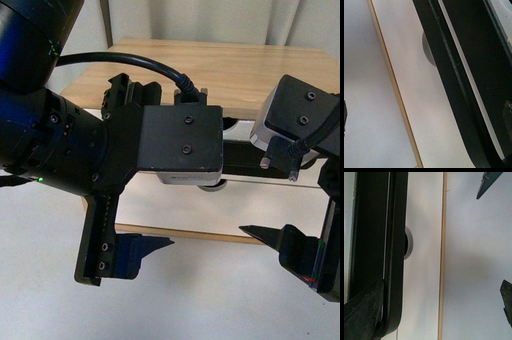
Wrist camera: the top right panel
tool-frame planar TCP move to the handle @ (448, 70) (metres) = right by 0.013, up by 0.020
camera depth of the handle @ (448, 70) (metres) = 0.093
